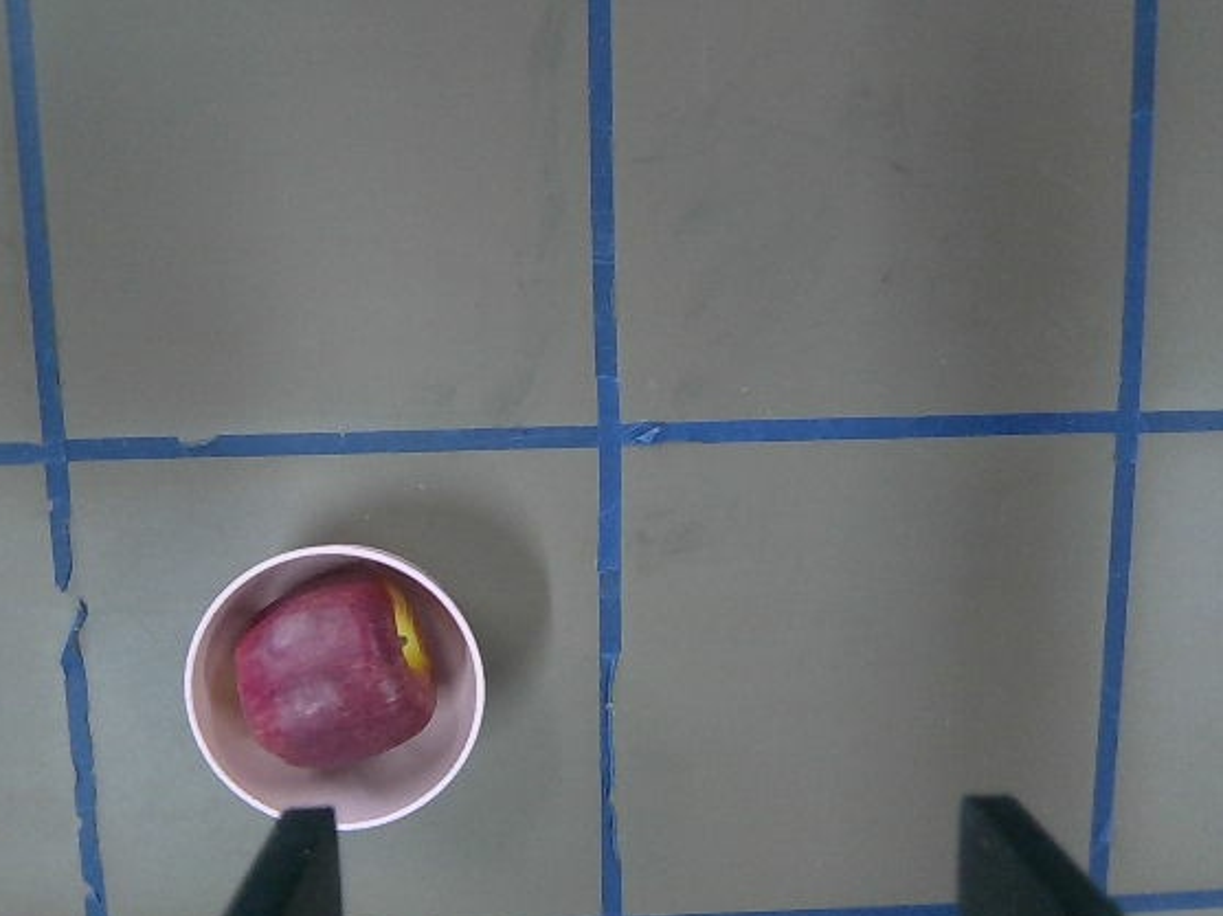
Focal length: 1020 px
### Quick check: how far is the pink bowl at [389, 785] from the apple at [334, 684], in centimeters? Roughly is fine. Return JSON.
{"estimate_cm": 6}

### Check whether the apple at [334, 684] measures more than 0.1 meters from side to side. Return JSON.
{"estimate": false}

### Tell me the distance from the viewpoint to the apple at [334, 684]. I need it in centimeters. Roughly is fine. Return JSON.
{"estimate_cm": 40}

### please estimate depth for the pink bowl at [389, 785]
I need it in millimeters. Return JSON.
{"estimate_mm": 433}

